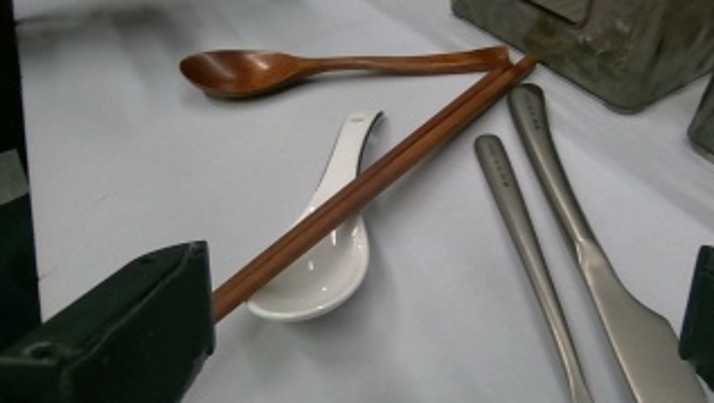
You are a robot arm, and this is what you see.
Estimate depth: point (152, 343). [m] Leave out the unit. 0.070
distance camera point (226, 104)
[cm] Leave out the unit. 28.6
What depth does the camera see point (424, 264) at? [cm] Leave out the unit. 18.4
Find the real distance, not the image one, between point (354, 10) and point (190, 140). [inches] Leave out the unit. 6.1
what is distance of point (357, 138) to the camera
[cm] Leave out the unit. 22.3
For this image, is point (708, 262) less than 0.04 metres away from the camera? No.
